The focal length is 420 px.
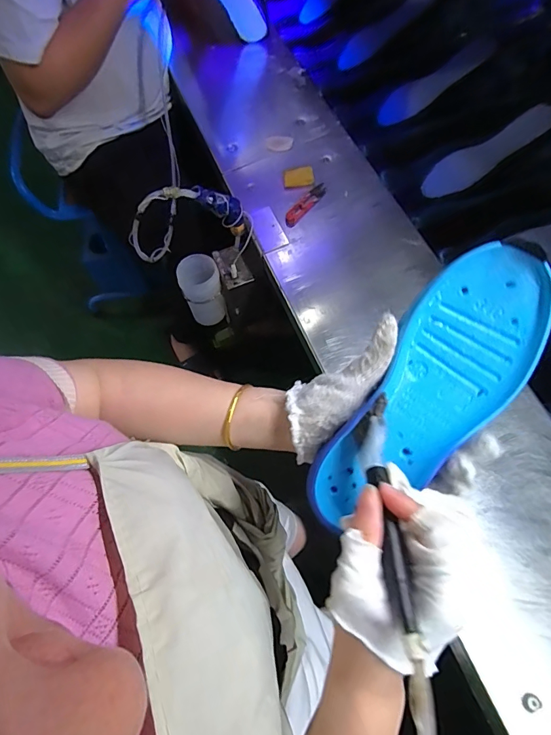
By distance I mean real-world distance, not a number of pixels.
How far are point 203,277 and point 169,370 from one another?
1.280 feet

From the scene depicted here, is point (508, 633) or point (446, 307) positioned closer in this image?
point (446, 307)

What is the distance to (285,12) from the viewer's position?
3.414 ft

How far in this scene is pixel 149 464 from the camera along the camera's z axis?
0.28m

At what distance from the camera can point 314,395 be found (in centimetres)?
34.4

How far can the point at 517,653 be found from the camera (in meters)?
0.48

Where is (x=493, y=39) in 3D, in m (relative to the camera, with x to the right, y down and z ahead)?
(0.392, -0.602, 0.834)

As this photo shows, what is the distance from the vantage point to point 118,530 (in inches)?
8.97

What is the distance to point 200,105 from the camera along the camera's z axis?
0.90 m

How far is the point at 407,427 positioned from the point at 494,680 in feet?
1.11

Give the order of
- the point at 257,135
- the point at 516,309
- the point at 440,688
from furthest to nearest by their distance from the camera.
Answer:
the point at 257,135 → the point at 440,688 → the point at 516,309

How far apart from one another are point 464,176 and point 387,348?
616mm

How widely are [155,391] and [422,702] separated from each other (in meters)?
0.28

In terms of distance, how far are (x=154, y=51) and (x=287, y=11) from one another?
0.40 metres

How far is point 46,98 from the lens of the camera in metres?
0.73

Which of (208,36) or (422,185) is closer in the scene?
(422,185)

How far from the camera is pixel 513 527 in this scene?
522 mm

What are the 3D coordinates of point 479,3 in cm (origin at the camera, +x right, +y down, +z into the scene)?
(46.7, -84.6, 105.4)

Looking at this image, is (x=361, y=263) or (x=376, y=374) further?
(x=361, y=263)

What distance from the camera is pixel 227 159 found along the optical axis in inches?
30.48

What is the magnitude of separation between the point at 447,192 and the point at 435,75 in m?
0.26

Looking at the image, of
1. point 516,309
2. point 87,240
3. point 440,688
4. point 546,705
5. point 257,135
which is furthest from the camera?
point 87,240

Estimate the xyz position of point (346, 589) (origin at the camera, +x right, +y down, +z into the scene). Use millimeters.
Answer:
(40, 131, 252)
